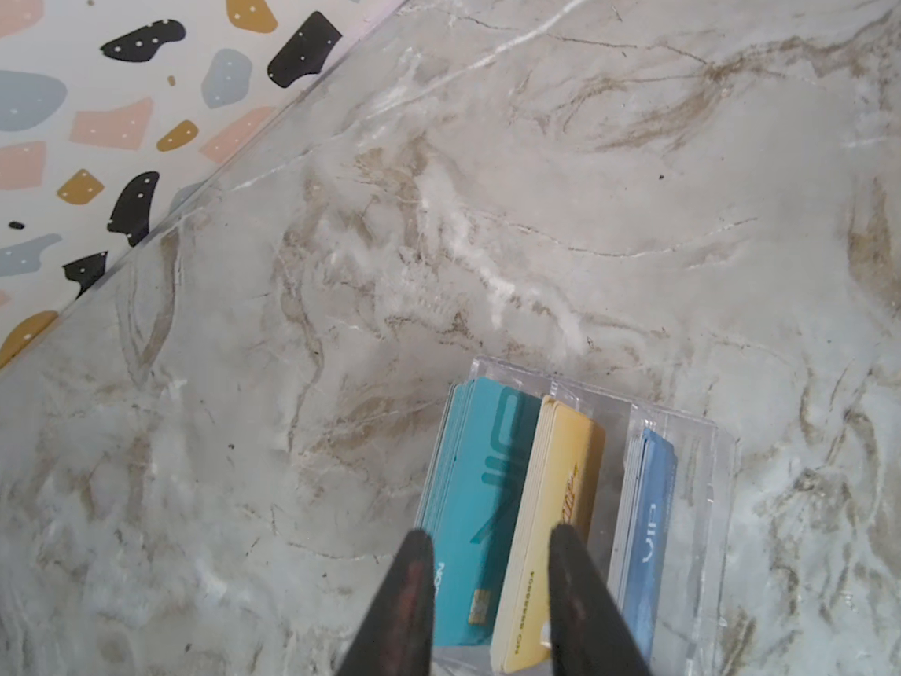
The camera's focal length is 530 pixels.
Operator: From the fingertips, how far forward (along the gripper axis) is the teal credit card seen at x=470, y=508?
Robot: 3.0 inches forward.
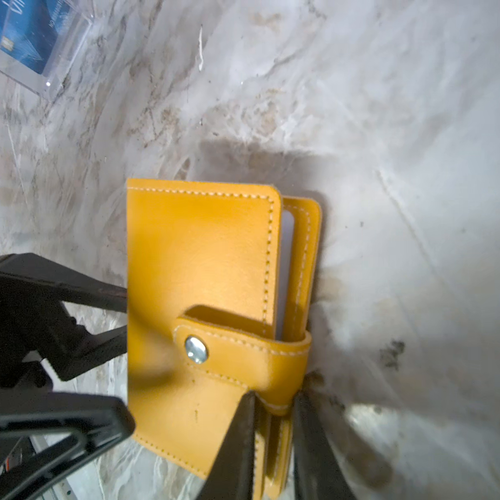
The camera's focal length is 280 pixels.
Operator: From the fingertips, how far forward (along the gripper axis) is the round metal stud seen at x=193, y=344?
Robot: 0.4 inches forward.
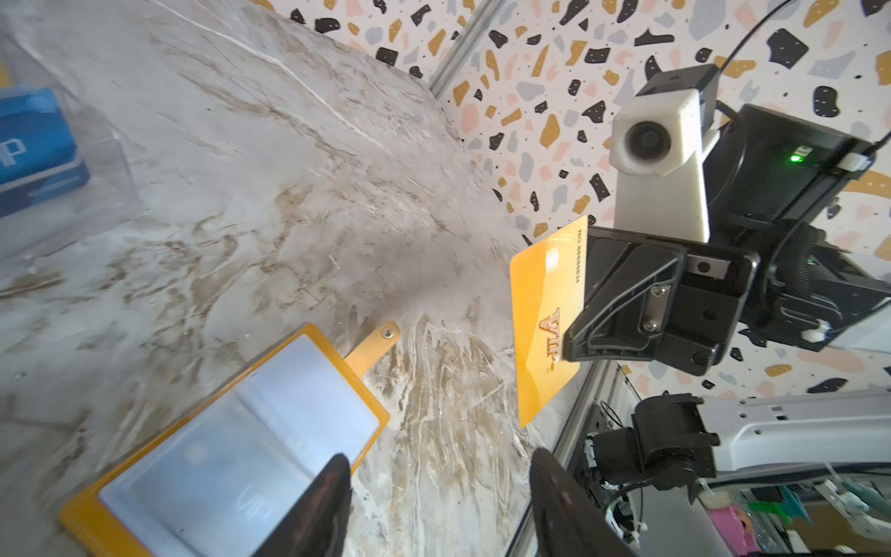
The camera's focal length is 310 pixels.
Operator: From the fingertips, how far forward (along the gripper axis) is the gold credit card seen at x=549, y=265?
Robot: 2.3 inches forward.
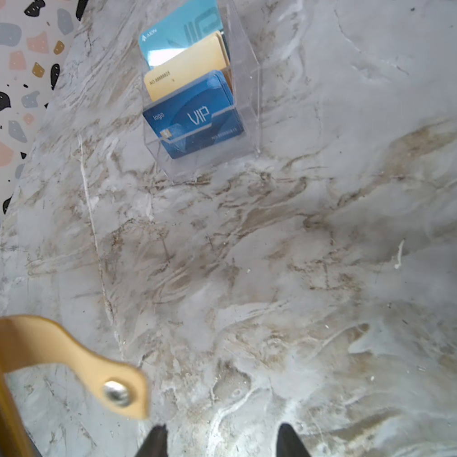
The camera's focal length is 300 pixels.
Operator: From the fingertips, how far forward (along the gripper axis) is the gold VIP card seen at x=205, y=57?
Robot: 9.9 inches forward.
